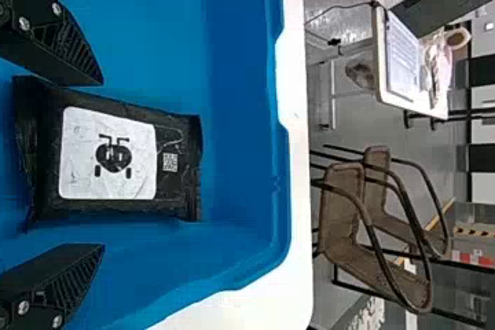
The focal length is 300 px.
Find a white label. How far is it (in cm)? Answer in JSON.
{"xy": [107, 147], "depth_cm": 20.0}
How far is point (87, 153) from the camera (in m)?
0.19
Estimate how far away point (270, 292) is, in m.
0.39
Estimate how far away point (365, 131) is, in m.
2.77
